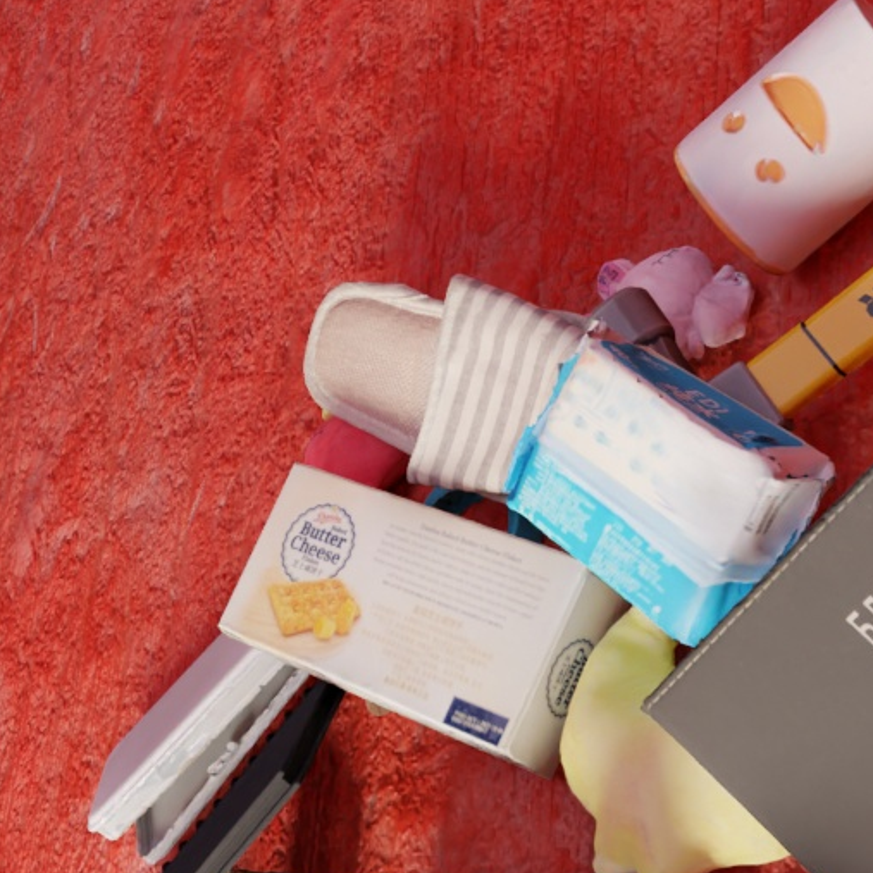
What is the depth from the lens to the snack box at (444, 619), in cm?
83.5
